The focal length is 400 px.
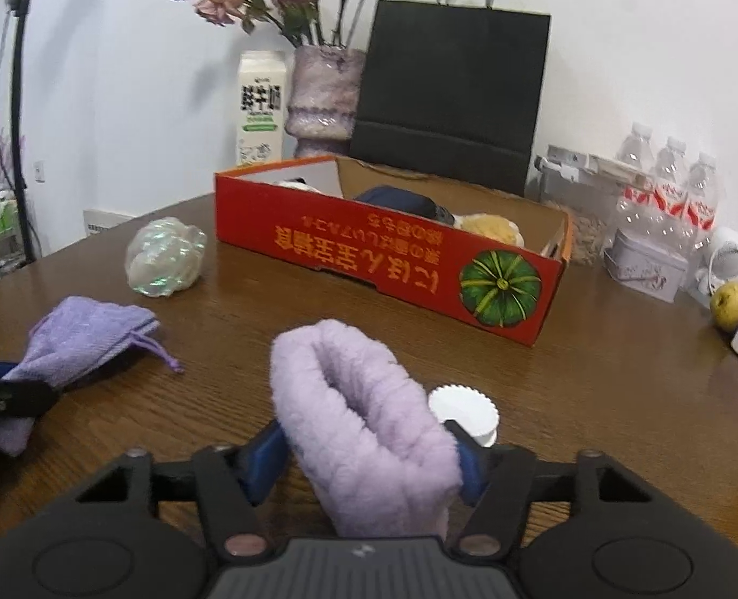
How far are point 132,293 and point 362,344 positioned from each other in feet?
0.763

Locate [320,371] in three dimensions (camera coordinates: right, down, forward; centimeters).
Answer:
(-1.6, 2.4, 13.0)

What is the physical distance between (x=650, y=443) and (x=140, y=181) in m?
1.118

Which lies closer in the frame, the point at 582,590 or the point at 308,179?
the point at 582,590

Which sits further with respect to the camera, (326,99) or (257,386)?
(326,99)

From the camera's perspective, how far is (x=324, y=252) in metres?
0.334

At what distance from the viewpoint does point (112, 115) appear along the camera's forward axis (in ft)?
2.756

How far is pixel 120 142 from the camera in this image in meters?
0.864

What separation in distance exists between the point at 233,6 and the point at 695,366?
27.87 inches

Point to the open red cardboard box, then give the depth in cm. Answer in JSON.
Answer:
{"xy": [390, 270], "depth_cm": 30.9}

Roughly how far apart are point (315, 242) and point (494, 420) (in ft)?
0.705

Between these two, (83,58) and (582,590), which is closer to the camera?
(582,590)

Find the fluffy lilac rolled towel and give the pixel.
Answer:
[358, 408]

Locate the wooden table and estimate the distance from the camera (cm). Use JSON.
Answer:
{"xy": [605, 403], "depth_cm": 22.7}

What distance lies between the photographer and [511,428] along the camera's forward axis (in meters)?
0.200

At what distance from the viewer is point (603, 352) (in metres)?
0.286

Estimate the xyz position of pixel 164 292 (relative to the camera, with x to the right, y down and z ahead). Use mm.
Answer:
(-154, -8, 275)

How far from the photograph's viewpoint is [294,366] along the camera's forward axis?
0.419 ft

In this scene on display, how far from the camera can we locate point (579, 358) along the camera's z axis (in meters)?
0.272

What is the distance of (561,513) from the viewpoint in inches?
5.74
